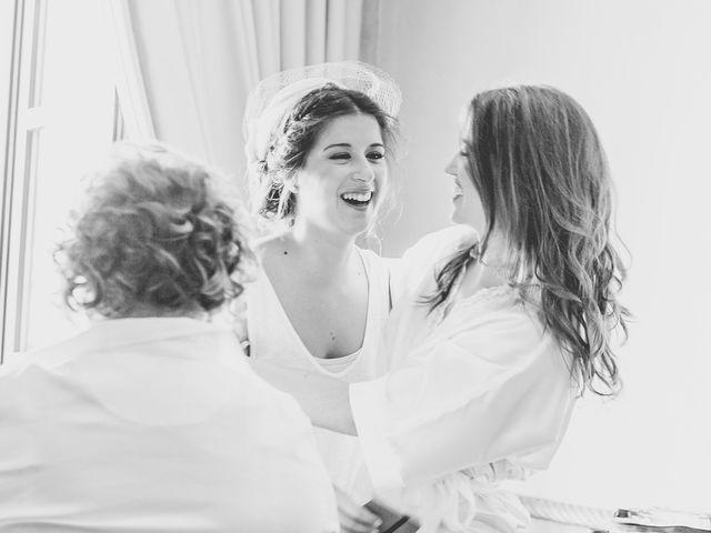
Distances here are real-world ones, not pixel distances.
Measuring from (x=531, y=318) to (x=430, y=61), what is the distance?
1.56m

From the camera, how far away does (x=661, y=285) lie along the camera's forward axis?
2.34m

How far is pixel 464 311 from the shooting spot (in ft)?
5.22

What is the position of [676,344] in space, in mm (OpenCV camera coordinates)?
(739, 181, 2295)

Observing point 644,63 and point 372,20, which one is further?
point 372,20

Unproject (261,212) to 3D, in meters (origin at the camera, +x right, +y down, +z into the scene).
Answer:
(-0.20, -0.11, 2.07)

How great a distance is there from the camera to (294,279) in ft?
6.40

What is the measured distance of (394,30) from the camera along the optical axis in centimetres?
302

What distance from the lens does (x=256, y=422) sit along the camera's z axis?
3.40 feet

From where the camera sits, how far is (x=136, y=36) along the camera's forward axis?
2363 mm

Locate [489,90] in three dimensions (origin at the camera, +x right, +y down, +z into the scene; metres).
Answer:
(0.22, -0.29, 1.62)

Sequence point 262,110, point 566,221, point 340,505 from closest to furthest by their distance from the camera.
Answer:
point 340,505 < point 566,221 < point 262,110

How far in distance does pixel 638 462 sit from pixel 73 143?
158 cm

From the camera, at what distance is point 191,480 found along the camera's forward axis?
992 millimetres

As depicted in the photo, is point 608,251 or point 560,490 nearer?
point 608,251

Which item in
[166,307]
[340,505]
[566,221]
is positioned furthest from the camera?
[566,221]

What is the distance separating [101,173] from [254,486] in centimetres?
37

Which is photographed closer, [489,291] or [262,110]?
[489,291]

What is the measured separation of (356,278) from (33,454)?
1.13 metres

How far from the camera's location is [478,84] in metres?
2.77

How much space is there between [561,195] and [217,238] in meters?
0.65

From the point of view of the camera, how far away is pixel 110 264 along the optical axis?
105 cm

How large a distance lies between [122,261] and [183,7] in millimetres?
1561
